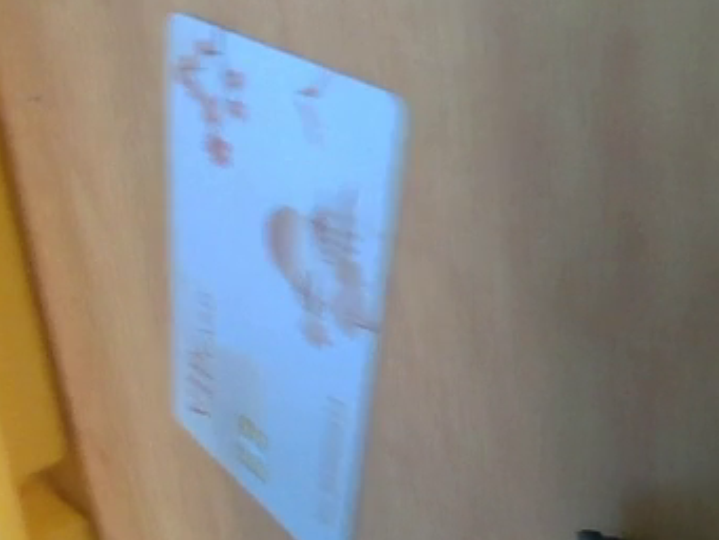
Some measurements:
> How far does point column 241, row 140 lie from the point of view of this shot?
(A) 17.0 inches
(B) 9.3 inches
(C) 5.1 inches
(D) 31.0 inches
(C) 5.1 inches
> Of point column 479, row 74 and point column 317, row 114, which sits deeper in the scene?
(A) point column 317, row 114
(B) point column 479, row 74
(A) point column 317, row 114
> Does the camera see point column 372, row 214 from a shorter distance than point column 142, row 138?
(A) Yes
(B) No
(A) Yes
